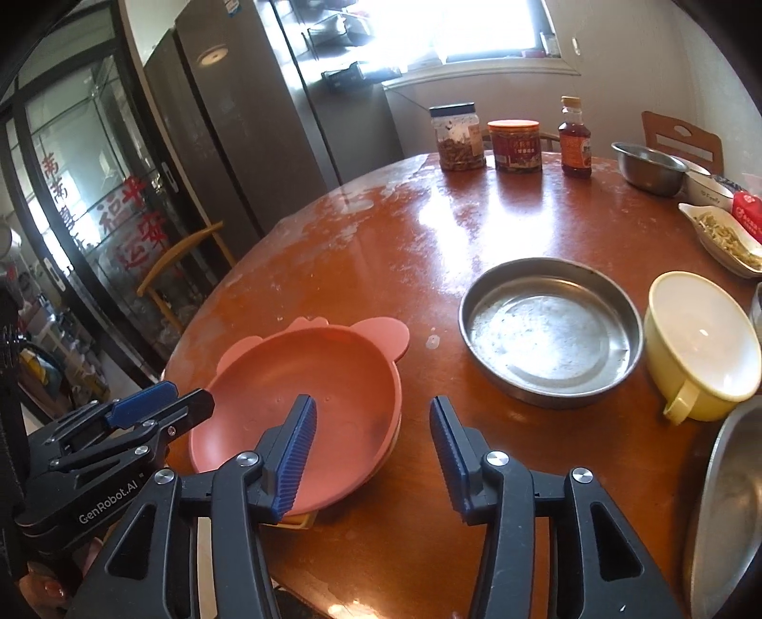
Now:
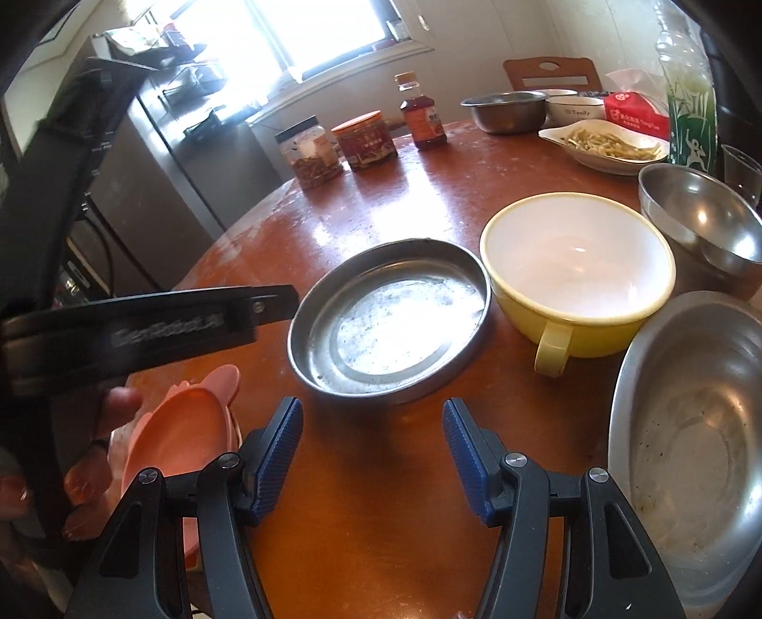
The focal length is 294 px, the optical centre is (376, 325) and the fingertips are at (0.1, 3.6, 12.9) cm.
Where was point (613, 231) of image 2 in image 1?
[728, 326]
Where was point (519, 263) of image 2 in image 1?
[662, 323]
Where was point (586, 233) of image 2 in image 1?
[710, 319]
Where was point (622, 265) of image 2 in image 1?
[726, 355]
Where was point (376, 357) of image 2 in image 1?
[534, 359]
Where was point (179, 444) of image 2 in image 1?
[299, 383]
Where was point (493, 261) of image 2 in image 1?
[656, 316]
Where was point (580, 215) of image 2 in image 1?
[709, 302]
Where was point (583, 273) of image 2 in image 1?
[696, 350]
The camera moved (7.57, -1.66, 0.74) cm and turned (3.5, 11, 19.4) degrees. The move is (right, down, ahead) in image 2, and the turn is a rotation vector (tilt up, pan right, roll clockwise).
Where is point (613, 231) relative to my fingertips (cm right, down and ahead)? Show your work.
Match in image 1: (728, 326)
Lens distortion: too large to triangulate
Depth: about 13.2 cm
Right of the camera: about 14.8 cm
Down from the camera: about -5.9 cm
Offset = (right, down, depth) - fingertips = (14.8, -5.9, 13.2) - (0.1, 3.6, 12.9) = (14.7, -9.5, 0.3) cm
If I closed now, would that point be between the fingertips? no
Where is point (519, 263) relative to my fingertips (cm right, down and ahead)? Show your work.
Match in image 1: (662, 323)
Lens distortion: too large to triangulate
Depth: about 16.3 cm
Right of the camera: about 8.8 cm
Down from the camera: about -3.8 cm
Offset = (right, down, depth) - fingertips = (8.8, -3.8, 16.3) - (0.1, 3.6, 12.9) = (8.7, -7.4, 3.4) cm
If I closed now, would that point be between the fingertips? no
